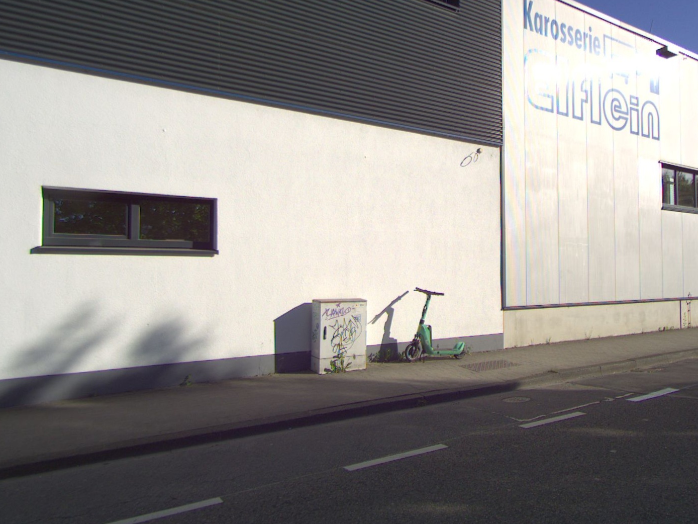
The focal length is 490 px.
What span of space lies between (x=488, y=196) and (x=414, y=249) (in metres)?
2.05

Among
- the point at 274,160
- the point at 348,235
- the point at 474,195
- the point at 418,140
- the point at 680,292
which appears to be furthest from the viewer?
the point at 680,292

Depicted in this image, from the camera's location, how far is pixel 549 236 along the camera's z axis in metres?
10.2

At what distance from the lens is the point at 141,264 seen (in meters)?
6.69

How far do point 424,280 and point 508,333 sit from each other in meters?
2.35

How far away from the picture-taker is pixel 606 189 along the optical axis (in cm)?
1118

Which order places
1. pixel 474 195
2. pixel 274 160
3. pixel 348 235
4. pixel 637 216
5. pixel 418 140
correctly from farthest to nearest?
pixel 637 216
pixel 474 195
pixel 418 140
pixel 348 235
pixel 274 160

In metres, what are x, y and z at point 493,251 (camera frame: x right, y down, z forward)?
(2.84, -0.19, 9.50)

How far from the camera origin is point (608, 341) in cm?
1003

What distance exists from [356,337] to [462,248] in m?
2.88

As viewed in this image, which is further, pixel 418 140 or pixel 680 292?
pixel 680 292

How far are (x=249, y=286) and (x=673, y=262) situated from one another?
11425mm

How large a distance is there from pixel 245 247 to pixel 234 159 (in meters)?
1.22

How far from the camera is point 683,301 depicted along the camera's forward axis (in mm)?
12738

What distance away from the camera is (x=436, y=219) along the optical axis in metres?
8.88

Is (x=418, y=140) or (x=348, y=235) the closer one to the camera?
(x=348, y=235)

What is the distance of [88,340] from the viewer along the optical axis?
642 centimetres

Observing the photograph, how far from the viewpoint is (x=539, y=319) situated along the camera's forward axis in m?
10.1

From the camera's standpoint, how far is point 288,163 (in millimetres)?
7561

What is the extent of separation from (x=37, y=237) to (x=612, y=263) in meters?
11.1

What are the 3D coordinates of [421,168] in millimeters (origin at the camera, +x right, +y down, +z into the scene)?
(1306, -1604, 8758)

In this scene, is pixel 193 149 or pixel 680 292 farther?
pixel 680 292

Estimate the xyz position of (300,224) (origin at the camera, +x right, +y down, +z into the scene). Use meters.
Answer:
(-0.73, -0.55, 7.69)
